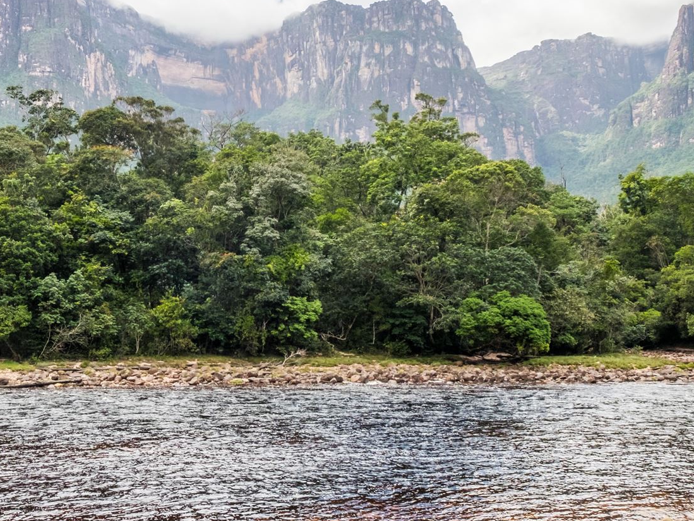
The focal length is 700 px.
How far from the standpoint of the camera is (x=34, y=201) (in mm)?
44575

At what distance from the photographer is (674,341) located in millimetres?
61721

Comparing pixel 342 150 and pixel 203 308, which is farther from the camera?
pixel 342 150

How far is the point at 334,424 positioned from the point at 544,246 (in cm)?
3612

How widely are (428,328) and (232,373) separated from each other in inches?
640

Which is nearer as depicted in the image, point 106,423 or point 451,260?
point 106,423

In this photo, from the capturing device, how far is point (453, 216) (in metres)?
52.5

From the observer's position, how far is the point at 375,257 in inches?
1932

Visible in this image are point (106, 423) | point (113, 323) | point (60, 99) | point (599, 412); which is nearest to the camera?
point (106, 423)

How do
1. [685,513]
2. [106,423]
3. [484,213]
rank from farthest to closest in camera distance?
[484,213] > [106,423] > [685,513]

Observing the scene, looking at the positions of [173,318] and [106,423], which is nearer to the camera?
[106,423]

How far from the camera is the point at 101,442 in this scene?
19780 mm

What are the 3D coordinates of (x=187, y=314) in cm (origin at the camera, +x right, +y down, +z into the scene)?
(-1110, 370, 4720)

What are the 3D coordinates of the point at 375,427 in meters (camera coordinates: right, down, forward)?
(0.76, 5.52, 24.15)

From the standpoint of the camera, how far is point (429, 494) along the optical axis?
49.3 ft

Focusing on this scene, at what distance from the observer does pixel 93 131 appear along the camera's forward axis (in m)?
60.5

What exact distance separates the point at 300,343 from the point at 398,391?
1468 cm

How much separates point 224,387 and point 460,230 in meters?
23.9

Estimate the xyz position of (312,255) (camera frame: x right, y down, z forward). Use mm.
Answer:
(-2647, -410, 48283)

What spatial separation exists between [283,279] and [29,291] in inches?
654

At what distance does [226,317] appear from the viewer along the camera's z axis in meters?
46.5

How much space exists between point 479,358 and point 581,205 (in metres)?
34.4

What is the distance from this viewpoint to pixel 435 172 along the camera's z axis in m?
62.3
